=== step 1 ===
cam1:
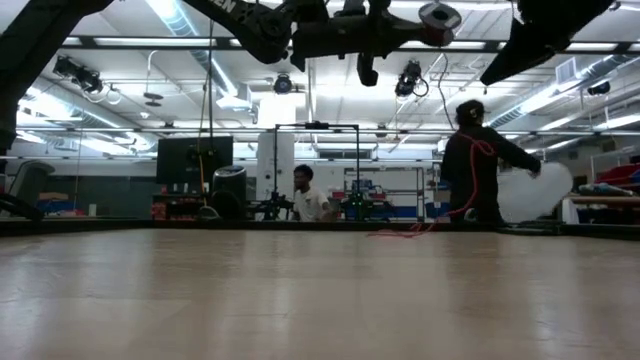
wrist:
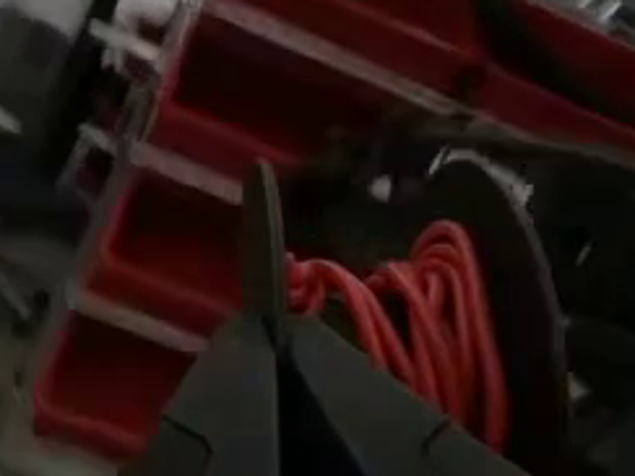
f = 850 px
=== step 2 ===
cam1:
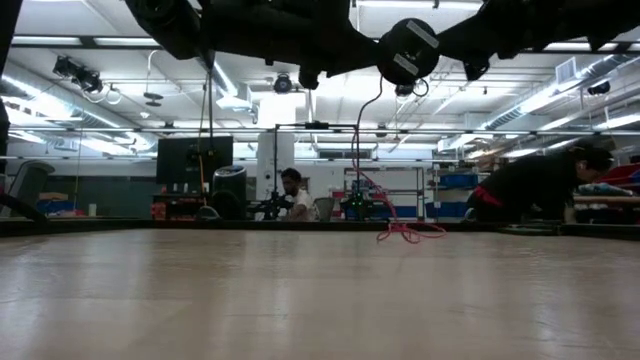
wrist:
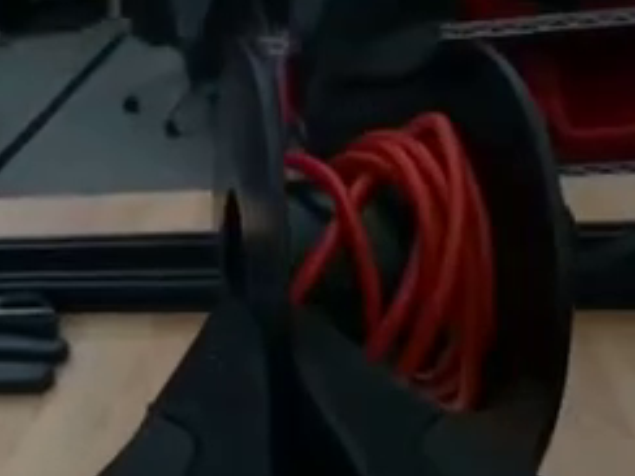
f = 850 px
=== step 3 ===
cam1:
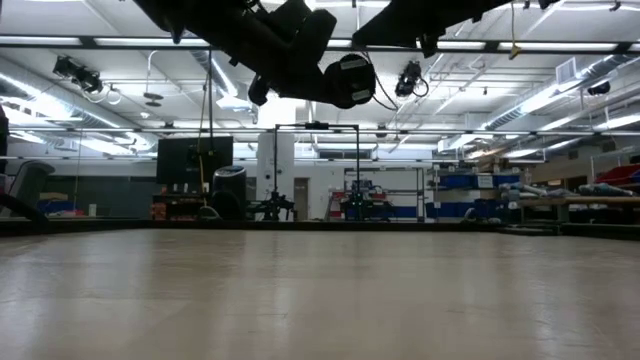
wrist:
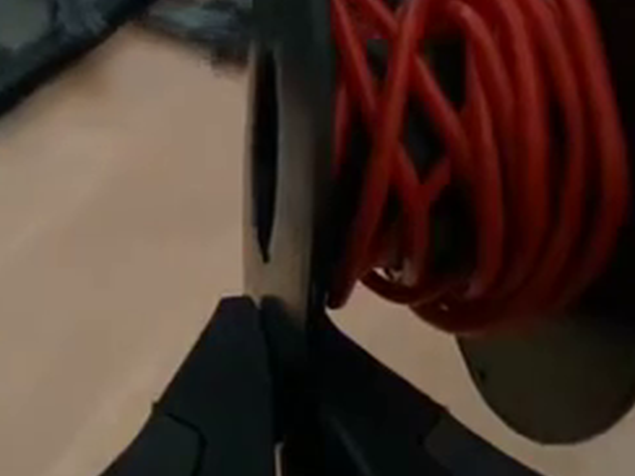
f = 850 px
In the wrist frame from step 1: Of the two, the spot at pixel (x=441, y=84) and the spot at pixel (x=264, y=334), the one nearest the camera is the spot at pixel (x=264, y=334).
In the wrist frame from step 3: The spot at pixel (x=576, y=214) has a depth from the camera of 0.3 feet.
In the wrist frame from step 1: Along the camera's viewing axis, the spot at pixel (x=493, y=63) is 5.6 feet out.
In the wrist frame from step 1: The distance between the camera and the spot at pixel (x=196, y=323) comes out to 5.6 feet.
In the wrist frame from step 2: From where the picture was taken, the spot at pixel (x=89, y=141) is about 9.7 feet away.
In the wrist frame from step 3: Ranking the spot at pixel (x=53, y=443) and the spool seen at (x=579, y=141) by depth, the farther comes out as the spot at pixel (x=53, y=443).
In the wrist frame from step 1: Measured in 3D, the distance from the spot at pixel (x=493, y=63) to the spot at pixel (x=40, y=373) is 3.7 feet.
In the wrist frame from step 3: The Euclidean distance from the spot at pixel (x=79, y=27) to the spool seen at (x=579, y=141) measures 1.5 feet.
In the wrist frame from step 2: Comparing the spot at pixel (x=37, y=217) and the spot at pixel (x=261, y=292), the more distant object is the spot at pixel (x=37, y=217).
